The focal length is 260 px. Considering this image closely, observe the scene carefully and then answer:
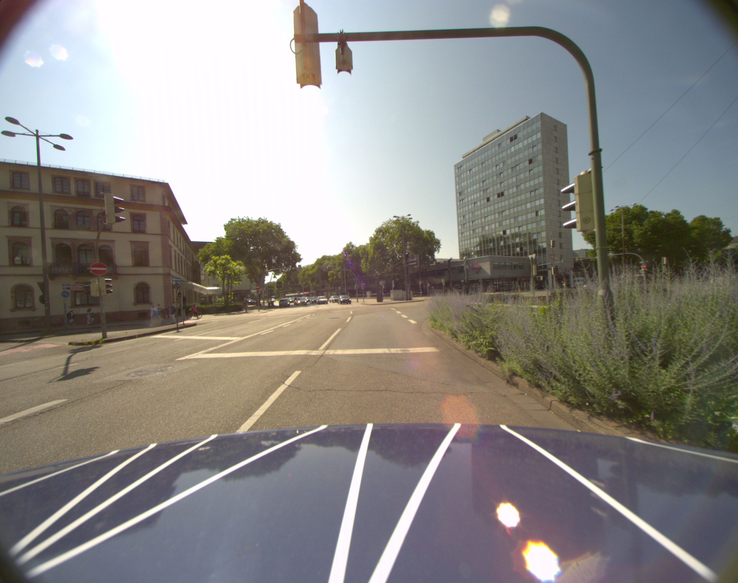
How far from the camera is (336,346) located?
8254mm

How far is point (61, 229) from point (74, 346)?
24.9 metres

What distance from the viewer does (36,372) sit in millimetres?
7342

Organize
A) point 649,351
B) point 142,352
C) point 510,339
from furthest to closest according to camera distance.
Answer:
point 142,352, point 510,339, point 649,351

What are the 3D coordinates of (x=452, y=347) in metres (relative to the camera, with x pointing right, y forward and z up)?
(2.29, 7.27, -1.48)

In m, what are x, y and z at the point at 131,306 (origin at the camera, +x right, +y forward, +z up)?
(-26.53, 28.72, -1.33)

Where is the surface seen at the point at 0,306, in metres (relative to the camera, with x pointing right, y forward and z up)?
(-34.53, 24.19, -1.13)

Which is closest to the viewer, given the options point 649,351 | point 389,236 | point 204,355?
point 649,351

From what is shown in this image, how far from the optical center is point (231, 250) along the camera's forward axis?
159 feet

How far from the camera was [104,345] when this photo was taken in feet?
38.8

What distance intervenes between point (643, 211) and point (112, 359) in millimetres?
104250

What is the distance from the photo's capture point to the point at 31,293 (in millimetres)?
25715

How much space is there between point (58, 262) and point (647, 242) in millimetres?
106409

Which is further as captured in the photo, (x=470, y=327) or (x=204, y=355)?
(x=204, y=355)

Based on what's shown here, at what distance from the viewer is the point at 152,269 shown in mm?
29648

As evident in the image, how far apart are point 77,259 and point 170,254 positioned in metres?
7.95

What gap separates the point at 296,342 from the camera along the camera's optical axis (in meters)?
9.36

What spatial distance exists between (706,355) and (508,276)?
67247 millimetres

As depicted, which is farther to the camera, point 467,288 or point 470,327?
point 467,288

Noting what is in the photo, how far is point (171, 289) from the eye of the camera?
31.5m

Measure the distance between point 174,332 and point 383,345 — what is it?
570 inches

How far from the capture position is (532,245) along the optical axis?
67734 millimetres

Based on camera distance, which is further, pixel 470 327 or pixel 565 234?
pixel 565 234
